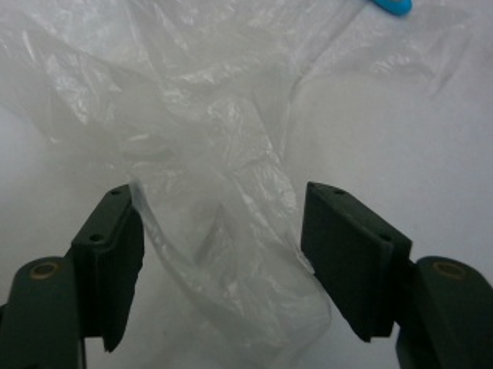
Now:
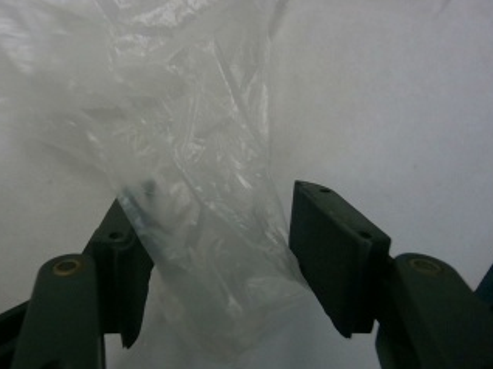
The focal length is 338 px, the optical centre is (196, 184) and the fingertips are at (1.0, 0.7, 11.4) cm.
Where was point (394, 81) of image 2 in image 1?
[397, 149]
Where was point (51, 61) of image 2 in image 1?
[105, 111]
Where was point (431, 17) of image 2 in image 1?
[429, 97]
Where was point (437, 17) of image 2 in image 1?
[435, 97]
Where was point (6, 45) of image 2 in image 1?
[69, 99]
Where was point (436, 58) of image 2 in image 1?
[434, 131]
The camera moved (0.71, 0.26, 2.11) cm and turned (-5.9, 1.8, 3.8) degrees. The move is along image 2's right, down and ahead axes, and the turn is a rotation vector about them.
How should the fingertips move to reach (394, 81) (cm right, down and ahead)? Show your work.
Same point in image 1: (397, 149)
Lens distortion: small
With the camera's turn undone = (397, 149) rotated by (5.9, -1.8, -3.8) degrees = (382, 101)
Parallax in y = 101 - 81 = 20 px
Pixels from centre = 101 - 184 = -83 px
Depth = (focal length · move down - pixels from centre · move ahead) / parallax = (338 · 0.26 - (-83) · 2.11) / 20 = (87.88 - (-175.13)) / 20 = 263.01 / 20 = 13.2 cm
Right of the camera = (x - centre x) · depth / focal length = (394 - 196) · 13.2 / 338 = 7.7 cm
Down from the camera = (y - centre y) · depth / focal length = (81 - 184) · 13.2 / 338 = -4.0 cm
Offset = (right, down, depth) - fingertips = (7.7, -4.0, 13.2) - (1.0, 0.7, 11.4) = (6.7, -4.7, 1.8) cm
Between the fingers? no
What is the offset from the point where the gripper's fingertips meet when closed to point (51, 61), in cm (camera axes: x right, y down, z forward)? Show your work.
Same point in image 1: (105, 111)
Lens distortion: small
With the camera's turn undone = (105, 111) rotated by (5.9, -1.8, -3.8) degrees = (85, 80)
Parallax in x = 85 - 51 = 34 px
Pixels from centre = 85 - 196 = -111 px
Depth = (focal length · move right - pixels from centre · move ahead) / parallax = (338 · 0.71 - (-111) · 2.11) / 34 = (239.98 - (-234.21)) / 34 = 474.19 / 34 = 13.9 cm
Right of the camera = (x - centre x) · depth / focal length = (51 - 196) · 13.9 / 338 = -6.0 cm
Down from the camera = (y - centre y) · depth / focal length = (61 - 184) · 13.9 / 338 = -5.1 cm
Offset = (right, down, depth) - fingertips = (-6.0, -5.1, 13.9) - (1.0, 0.7, 11.4) = (-7.0, -5.8, 2.5) cm
Between the fingers? no
